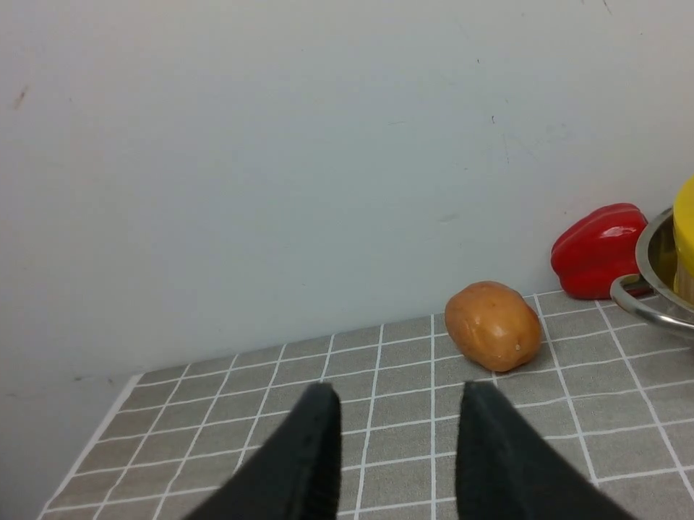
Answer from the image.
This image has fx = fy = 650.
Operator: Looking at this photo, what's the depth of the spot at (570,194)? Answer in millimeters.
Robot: 557mm
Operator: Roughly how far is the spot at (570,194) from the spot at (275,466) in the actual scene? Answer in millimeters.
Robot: 519mm
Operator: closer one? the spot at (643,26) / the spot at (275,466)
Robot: the spot at (275,466)
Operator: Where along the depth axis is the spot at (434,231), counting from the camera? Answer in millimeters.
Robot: 580mm
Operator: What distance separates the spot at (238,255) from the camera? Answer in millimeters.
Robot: 604mm
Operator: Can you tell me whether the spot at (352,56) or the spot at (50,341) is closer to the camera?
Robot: the spot at (352,56)
